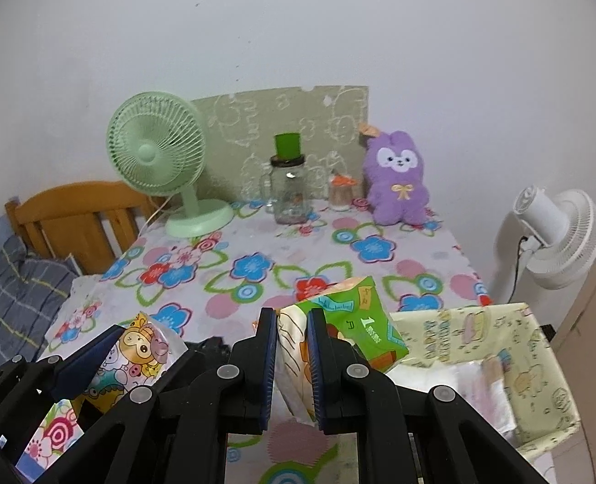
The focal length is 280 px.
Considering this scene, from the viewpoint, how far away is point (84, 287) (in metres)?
0.609

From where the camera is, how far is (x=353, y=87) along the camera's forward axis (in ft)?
1.877

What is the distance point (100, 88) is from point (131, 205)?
1.245ft

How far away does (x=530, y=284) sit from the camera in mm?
810

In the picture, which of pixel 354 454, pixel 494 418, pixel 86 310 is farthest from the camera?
pixel 86 310

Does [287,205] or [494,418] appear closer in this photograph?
[494,418]

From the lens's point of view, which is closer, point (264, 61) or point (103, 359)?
point (103, 359)

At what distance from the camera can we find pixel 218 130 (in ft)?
2.128

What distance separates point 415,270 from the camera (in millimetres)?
440

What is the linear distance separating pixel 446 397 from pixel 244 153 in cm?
69.2

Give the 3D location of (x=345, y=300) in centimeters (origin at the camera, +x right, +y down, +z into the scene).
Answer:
(2.4, 3.0, 14.0)

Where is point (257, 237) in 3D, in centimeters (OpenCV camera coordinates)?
(-8.2, -0.9, 56.8)

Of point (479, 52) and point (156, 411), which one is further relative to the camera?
point (479, 52)

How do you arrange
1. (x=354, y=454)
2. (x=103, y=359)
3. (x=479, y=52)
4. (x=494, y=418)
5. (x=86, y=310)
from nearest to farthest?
(x=103, y=359) < (x=354, y=454) < (x=494, y=418) < (x=86, y=310) < (x=479, y=52)

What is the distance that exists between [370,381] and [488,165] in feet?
2.564

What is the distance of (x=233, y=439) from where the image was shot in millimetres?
228

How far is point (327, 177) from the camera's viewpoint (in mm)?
692

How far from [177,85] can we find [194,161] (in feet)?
0.931

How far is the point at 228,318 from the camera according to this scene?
37.9 cm

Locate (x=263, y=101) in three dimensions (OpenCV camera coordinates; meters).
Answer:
(-0.079, -0.333, 0.606)

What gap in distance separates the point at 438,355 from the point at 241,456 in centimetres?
22.3

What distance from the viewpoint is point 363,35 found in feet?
1.640

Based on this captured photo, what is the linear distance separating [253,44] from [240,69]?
0.070 metres
